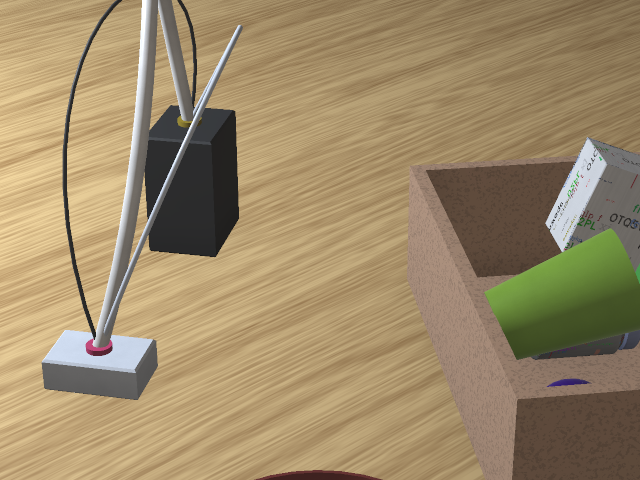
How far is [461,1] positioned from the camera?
2.200 meters

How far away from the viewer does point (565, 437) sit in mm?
1041

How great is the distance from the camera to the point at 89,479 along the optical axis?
3.744ft

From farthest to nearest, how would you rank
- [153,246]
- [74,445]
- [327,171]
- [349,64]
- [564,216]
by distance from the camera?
[349,64], [327,171], [153,246], [564,216], [74,445]

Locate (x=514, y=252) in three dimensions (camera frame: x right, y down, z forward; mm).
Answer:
(187, 12, 1417)

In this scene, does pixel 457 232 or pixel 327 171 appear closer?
pixel 457 232

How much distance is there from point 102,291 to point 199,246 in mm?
114

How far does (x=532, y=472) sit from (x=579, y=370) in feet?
0.785

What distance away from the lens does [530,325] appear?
1120 millimetres

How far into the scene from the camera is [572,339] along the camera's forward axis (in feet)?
3.702

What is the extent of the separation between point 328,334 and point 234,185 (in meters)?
0.246

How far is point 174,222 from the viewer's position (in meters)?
1.460

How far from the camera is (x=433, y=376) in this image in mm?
1271

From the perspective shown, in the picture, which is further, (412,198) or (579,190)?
(412,198)

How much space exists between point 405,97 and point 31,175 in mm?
489

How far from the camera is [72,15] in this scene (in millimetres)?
2150

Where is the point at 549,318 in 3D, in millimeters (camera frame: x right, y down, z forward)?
(174, 60, 1117)
